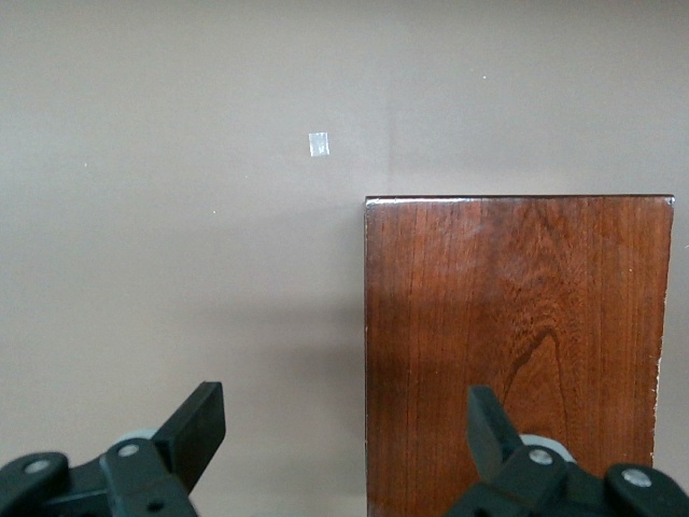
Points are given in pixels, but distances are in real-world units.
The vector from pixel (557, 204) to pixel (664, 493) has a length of 29 cm.
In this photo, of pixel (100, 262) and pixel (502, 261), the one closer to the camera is pixel (502, 261).
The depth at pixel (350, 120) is 54 cm.
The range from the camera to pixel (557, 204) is 34 cm.
